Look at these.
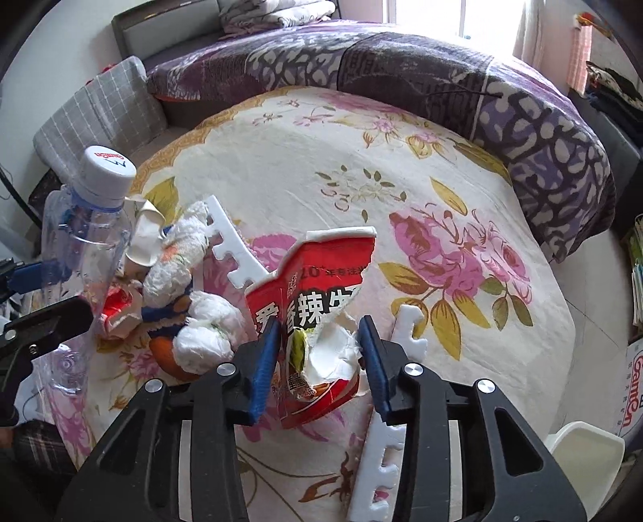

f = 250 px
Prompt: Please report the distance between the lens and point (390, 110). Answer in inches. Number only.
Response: 12.7

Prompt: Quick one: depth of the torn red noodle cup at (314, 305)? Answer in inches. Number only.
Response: 4.1

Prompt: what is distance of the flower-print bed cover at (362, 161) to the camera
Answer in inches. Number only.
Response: 9.5

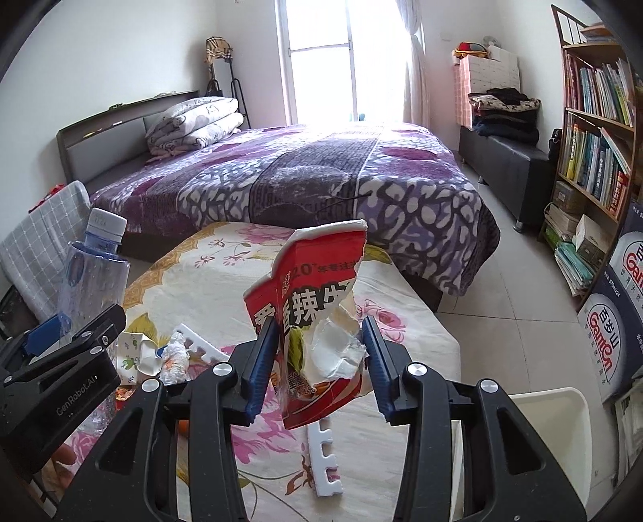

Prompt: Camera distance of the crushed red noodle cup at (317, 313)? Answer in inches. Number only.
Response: 4.0

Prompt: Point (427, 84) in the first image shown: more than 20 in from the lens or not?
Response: No.

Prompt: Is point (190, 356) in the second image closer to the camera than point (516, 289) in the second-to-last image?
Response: No.

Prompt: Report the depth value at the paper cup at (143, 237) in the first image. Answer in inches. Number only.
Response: 6.6

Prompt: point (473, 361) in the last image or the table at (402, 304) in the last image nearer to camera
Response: table at (402, 304) in the last image

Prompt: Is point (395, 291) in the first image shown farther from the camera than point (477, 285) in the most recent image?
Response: No.

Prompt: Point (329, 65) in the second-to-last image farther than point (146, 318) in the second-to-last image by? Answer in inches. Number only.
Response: 8.4

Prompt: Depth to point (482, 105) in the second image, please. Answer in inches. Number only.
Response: 44.1

